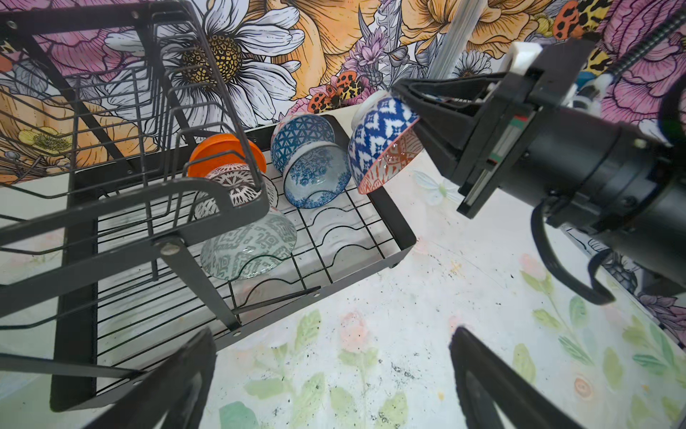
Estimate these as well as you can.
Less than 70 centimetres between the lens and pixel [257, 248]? Yep.
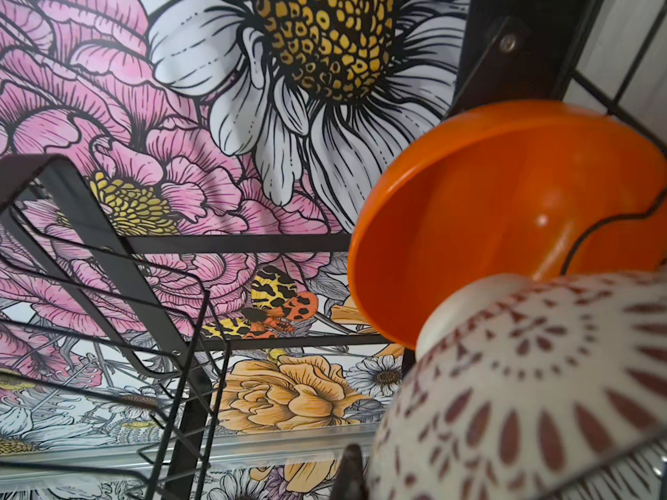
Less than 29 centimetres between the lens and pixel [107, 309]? Nope.
